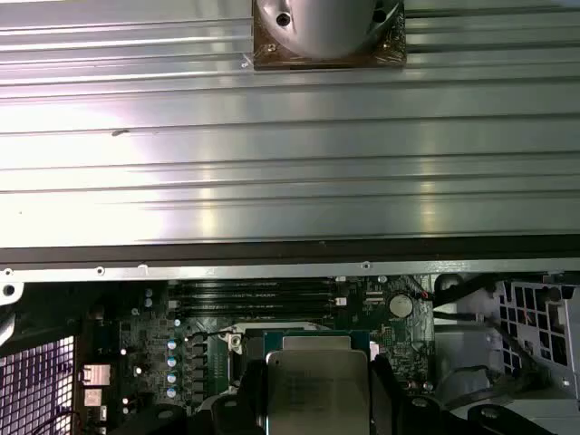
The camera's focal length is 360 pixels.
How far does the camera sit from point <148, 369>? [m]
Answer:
Roughly 0.324 m
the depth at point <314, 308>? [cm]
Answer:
Roughly 32.3 cm
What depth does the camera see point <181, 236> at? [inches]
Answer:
Roughly 14.7 in
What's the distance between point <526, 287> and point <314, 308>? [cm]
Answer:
Roughly 17.4 cm
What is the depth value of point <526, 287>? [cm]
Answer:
Roughly 28.5 cm
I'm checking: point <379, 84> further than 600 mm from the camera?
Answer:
Nope
